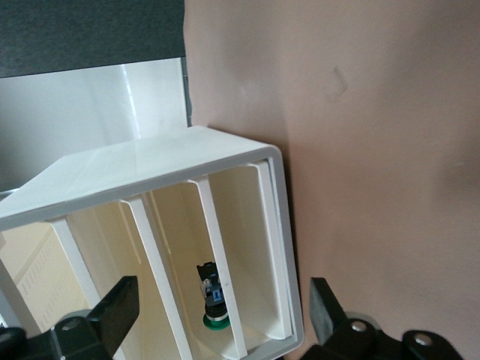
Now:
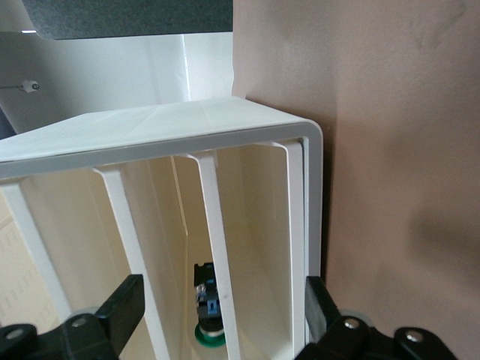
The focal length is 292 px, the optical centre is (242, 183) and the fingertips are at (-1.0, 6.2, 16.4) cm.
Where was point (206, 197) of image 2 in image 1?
[205, 210]
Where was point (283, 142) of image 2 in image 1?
[255, 162]
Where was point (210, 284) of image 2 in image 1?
[213, 277]
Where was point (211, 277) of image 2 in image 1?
[213, 272]
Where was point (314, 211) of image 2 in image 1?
[283, 209]
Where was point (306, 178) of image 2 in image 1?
[274, 186]
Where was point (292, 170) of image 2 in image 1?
[263, 182]
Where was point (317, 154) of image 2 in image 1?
[280, 168]
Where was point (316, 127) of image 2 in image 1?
[277, 149]
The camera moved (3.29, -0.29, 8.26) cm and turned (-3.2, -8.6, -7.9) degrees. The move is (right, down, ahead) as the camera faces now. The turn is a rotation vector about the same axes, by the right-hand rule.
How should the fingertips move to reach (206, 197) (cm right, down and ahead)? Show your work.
Match in image 1: (205, 210)
Lens distortion: small
Corrected for the turn = (205, 210) rotated by (3.2, 8.6, 7.9) degrees = (247, 191)
Parallax in x = 247 - 206 = 41 px
Pixels from centre = 247 - 242 = 5 px
Depth = (focal length * move right - pixels from centre * move ahead) / parallax = (292 * 3.29 - 5 * 8.26) / 41 = (960.68 - 41.3) / 41 = 919.38 / 41 = 22.4 cm
Right of the camera = (x - centre x) * depth / focal length = (206 - 242) * 22.4 / 292 = -2.8 cm
Down from the camera = (y - centre y) * depth / focal length = (197 - 183) * 22.4 / 292 = 1.1 cm
Offset = (right, down, depth) - fingertips = (-2.8, 1.1, 22.4) - (-1.0, 6.2, 16.4) = (-1.8, -5.1, 6.0) cm
Between the fingers? no
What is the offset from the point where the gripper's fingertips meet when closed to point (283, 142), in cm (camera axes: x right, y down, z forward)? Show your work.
Match in image 1: (255, 162)
Lens distortion: small
Corrected for the turn = (255, 162) rotated by (3.2, 8.6, 7.9) degrees = (304, 150)
Parallax in x = 304 - 283 = 21 px
Pixels from centre = 304 - 242 = 62 px
Depth = (focal length * move right - pixels from centre * move ahead) / parallax = (292 * 3.29 - 62 * 8.26) / 21 = (960.68 - 512.12) / 21 = 448.56 / 21 = 21.4 cm
Right of the camera = (x - centre x) * depth / focal length = (283 - 242) * 21.4 / 292 = 3.0 cm
Down from the camera = (y - centre y) * depth / focal length = (142 - 183) * 21.4 / 292 = -3.0 cm
Offset = (right, down, depth) - fingertips = (3.0, -3.0, 21.4) - (-1.0, 6.2, 16.4) = (4.0, -9.2, 5.0) cm
Between the fingers? no
